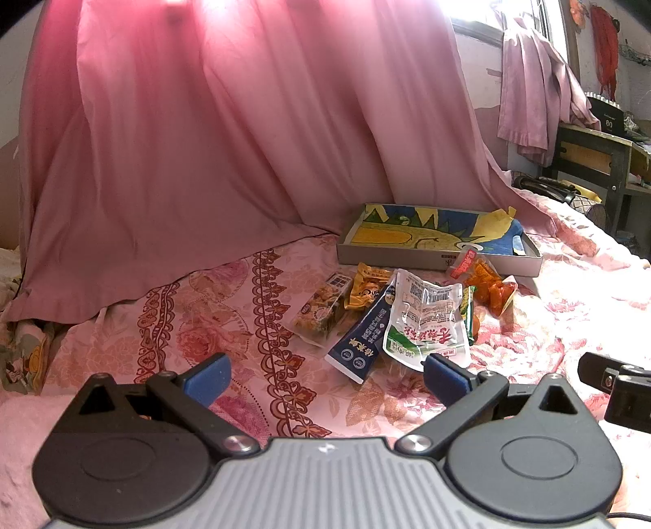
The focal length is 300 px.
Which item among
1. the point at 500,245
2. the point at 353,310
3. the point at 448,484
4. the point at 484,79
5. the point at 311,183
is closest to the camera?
the point at 448,484

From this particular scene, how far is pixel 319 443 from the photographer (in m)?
0.060

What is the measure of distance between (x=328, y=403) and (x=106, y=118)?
0.620 m

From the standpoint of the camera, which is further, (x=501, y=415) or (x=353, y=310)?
(x=353, y=310)

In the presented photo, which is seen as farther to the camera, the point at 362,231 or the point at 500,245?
the point at 362,231

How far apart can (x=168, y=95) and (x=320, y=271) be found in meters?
0.478

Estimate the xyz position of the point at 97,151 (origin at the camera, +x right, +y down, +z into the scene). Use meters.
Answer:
(-0.438, -0.251, 0.408)

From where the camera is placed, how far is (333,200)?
668mm

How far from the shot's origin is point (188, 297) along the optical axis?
1.389 ft

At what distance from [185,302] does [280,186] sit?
329 millimetres

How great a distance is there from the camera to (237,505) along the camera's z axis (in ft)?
0.133

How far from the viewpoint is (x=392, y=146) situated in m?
0.593

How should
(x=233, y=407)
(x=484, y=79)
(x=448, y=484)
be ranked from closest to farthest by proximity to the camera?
(x=448, y=484)
(x=233, y=407)
(x=484, y=79)

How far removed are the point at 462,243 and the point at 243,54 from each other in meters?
0.557

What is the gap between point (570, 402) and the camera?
0.064 meters

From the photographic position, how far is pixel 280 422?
0.846 feet

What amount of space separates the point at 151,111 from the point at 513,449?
2.258 feet

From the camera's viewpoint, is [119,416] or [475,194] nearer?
[119,416]

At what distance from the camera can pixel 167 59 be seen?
43.2 centimetres

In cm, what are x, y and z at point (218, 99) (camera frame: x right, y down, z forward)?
(-20.8, -35.1, 47.2)

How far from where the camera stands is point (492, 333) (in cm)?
35.3

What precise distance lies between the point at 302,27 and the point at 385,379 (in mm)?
694

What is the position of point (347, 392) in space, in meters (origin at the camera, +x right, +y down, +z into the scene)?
(0.020, 0.111, 0.293)
